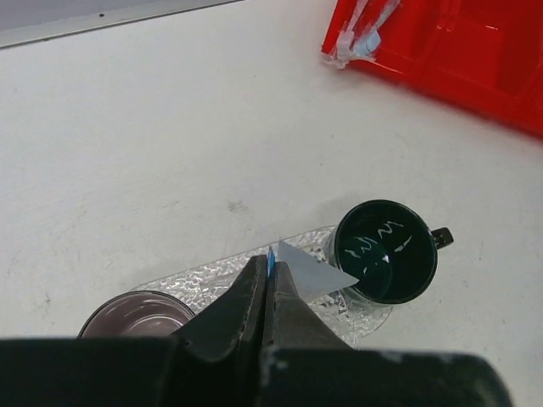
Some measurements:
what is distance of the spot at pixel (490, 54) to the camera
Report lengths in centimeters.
53.2 centimeters

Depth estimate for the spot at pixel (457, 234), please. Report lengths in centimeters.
43.3 centimeters

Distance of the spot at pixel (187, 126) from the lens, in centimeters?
44.2 centimeters

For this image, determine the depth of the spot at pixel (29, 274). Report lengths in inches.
14.4 inches

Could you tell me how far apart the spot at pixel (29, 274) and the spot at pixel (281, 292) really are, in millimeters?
347 millimeters

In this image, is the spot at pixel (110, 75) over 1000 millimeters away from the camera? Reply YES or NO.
NO

